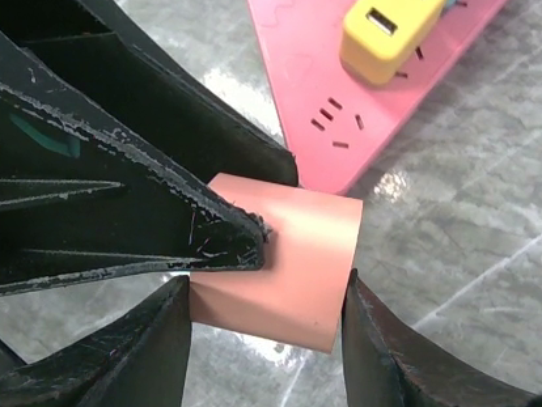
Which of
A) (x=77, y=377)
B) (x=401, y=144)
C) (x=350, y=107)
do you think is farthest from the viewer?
(x=401, y=144)

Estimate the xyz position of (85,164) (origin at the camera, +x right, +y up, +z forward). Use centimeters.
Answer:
(-4.2, 0.9, 11.8)

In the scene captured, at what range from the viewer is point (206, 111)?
141 mm

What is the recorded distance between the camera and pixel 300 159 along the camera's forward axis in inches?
9.48

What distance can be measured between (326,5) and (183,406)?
215 mm

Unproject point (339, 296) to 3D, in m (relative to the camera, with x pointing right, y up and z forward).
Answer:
(0.018, -0.024, 0.130)

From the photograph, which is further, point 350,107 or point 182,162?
point 350,107

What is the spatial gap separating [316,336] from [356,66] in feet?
0.416

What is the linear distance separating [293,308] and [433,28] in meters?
0.162

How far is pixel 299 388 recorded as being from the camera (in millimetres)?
256

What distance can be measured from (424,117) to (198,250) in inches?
6.92

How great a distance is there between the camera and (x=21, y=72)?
0.351 feet

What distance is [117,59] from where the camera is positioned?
5.38 inches

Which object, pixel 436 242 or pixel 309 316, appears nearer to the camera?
pixel 309 316

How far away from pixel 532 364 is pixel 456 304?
0.042m

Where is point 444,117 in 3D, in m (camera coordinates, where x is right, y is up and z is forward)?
(0.087, 0.043, 0.259)

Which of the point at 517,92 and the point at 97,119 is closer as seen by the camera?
the point at 97,119

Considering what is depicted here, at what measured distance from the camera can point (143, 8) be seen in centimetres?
32.0

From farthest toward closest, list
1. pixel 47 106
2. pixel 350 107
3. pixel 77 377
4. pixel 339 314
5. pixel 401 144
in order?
pixel 401 144, pixel 350 107, pixel 339 314, pixel 47 106, pixel 77 377

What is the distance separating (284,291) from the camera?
132 millimetres

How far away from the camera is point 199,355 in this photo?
10.76 inches

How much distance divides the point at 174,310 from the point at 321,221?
0.042m

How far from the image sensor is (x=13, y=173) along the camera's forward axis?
4.86 inches
